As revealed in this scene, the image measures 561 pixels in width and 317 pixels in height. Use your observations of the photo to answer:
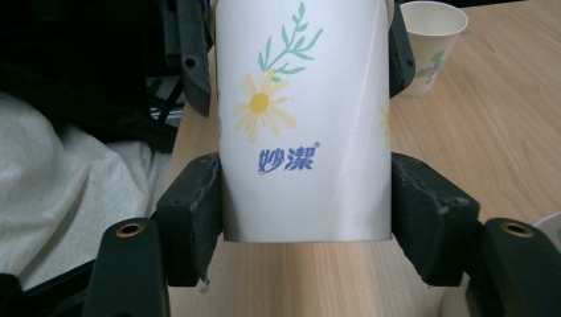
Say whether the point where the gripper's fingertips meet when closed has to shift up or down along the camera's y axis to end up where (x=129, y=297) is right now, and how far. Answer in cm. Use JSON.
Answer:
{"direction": "down", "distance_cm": 1.7}

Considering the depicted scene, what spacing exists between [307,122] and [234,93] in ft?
0.077

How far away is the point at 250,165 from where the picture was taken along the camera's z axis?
8.2cm

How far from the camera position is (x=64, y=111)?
0.263m

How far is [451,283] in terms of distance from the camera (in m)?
0.072

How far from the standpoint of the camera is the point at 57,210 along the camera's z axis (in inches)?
8.32

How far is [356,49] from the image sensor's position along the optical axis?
3.12 inches

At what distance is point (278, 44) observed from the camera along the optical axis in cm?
7.9

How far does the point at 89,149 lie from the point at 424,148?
32.2 centimetres

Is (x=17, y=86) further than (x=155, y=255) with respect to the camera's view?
Yes

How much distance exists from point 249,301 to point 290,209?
0.158 metres

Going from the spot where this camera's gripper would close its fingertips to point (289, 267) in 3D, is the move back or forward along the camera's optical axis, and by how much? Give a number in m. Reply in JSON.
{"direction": "forward", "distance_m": 0.107}

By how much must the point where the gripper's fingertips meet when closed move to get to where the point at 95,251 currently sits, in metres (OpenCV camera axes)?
(-0.146, 0.064, 0.101)

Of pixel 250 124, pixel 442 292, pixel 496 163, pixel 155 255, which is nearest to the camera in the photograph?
pixel 155 255

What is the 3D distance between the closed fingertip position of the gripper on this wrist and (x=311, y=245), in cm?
13.4

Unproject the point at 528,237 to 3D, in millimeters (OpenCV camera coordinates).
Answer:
(53, 17, 61)

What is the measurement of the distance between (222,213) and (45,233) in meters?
0.183

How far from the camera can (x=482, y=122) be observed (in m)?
0.295

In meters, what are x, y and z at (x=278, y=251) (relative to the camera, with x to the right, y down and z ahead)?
(-0.001, 0.074, 0.228)

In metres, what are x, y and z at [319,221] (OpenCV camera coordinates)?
(0.011, 0.017, 0.078)

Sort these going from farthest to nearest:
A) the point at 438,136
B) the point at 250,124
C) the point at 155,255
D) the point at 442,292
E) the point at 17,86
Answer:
the point at 438,136, the point at 17,86, the point at 442,292, the point at 250,124, the point at 155,255

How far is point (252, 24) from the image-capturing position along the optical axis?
0.080 metres

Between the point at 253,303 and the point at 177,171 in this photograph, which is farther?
the point at 177,171

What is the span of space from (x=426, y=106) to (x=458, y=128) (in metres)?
0.042

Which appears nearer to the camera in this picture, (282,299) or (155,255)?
(155,255)

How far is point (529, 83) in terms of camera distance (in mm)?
325

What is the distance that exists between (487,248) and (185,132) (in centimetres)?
30.4
